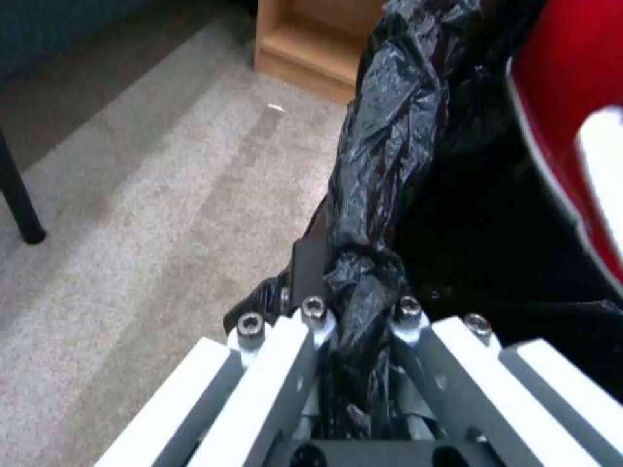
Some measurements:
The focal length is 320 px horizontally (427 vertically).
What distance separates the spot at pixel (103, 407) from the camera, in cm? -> 37.9 centimeters.
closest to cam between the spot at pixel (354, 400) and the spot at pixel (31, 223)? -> The spot at pixel (354, 400).
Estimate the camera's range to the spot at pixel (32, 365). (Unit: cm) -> 39.1 centimeters.
